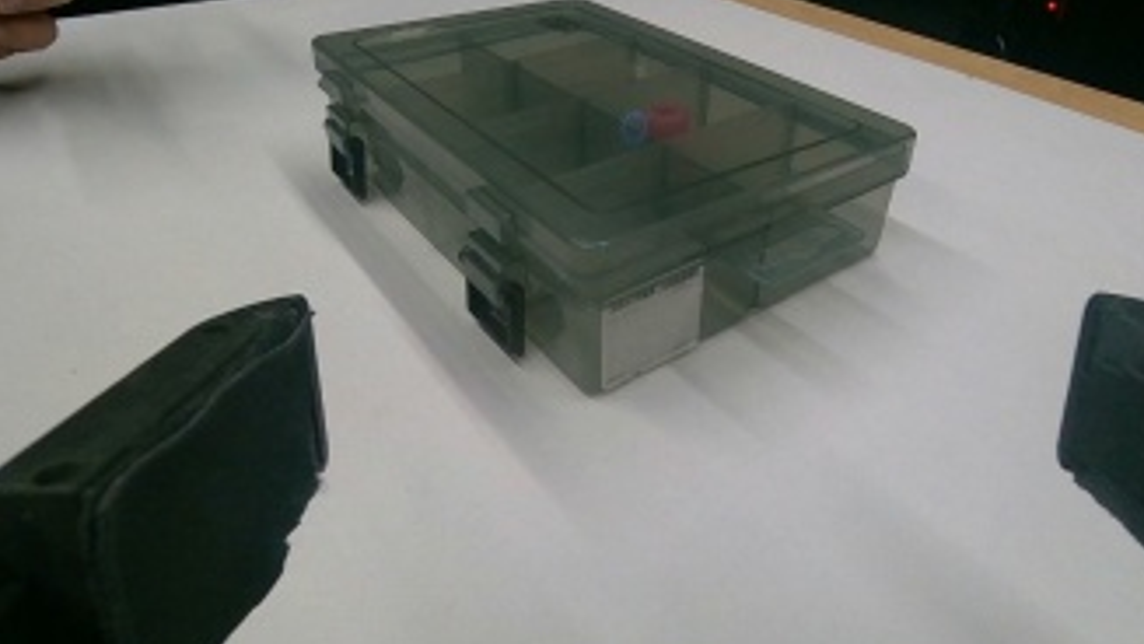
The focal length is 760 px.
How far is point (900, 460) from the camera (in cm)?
19.2
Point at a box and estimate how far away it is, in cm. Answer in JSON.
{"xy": [708, 208], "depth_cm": 19.8}
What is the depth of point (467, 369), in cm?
21.9
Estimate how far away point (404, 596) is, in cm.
15.9
